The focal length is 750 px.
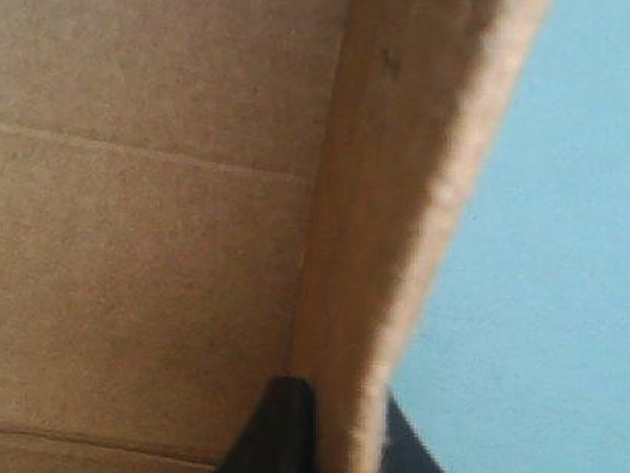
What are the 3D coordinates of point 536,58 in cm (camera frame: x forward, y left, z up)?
(29.2, -8.6, 6.9)

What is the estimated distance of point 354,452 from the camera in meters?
0.095

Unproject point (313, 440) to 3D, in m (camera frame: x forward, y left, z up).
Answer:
(0.104, 0.000, -0.028)

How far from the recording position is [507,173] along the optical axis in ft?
0.947

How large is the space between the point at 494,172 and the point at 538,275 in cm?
4.3

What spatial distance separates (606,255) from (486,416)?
7.7cm

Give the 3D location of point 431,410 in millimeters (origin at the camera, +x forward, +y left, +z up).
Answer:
(281, -44, -65)

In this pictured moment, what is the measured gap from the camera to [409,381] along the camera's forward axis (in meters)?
0.282

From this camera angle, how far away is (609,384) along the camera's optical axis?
0.937 ft

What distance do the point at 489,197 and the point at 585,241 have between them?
0.133ft

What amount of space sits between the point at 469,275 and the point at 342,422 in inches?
7.66

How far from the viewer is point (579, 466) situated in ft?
0.930

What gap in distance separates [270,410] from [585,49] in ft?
0.788

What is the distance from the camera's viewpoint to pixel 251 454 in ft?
0.306

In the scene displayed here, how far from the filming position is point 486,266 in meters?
0.286

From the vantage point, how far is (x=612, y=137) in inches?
11.50

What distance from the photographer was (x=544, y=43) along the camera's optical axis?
293 mm

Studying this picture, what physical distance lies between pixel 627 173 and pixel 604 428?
0.098 metres
